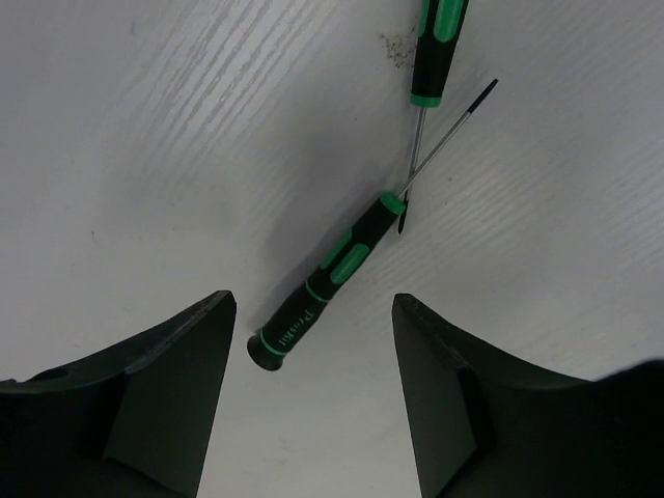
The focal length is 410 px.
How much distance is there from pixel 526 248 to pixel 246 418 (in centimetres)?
17.2

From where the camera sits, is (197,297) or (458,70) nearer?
(458,70)

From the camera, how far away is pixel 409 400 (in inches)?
4.87

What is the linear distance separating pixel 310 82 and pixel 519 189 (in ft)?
0.27

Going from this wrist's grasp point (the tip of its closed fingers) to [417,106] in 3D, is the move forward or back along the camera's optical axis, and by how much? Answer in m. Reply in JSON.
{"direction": "back", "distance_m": 0.021}

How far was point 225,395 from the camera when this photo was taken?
0.724ft

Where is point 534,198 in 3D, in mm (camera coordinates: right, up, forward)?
(76, 21, 148)

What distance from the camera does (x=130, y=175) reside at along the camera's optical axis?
157 millimetres

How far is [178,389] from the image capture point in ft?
0.32

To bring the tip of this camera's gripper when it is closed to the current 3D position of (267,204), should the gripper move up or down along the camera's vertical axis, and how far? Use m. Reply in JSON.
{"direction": "up", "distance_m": 0.037}

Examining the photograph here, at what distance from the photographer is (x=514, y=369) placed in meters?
0.08

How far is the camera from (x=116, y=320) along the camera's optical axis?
0.649ft

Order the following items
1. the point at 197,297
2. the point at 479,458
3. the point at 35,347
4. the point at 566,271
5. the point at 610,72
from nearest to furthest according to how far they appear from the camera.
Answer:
the point at 479,458 < the point at 610,72 < the point at 566,271 < the point at 197,297 < the point at 35,347

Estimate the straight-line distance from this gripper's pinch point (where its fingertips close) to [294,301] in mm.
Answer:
20

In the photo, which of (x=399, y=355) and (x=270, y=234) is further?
(x=270, y=234)

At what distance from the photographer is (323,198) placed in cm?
15.5

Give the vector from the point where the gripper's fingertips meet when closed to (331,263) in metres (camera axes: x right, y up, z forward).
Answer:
(0.007, 0.014, 0.008)

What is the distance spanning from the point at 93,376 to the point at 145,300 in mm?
126

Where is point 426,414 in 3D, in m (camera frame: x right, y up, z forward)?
(0.025, -0.040, 0.103)

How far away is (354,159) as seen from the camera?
14.6 centimetres

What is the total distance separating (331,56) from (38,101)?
0.11 metres

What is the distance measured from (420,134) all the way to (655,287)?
0.12 m

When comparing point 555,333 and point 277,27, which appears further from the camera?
point 555,333

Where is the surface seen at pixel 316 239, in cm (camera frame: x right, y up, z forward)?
(-0.4, 0.7, 16.5)

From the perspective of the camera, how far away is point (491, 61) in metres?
0.13

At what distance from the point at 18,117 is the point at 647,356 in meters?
0.28

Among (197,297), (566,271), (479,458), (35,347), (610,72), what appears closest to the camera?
(479,458)
